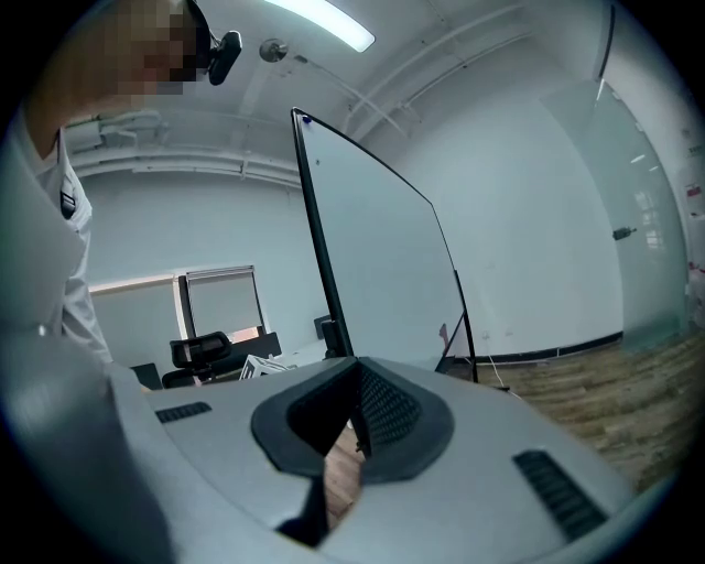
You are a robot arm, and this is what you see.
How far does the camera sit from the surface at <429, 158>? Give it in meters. 1.670 m.
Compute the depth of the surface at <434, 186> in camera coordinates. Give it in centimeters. 170.5 cm.
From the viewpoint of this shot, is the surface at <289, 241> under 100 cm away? No.
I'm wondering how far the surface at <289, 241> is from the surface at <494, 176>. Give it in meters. 2.522 m.
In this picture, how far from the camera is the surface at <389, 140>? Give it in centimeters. 195.0 cm.
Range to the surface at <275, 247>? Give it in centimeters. 198.7 cm.
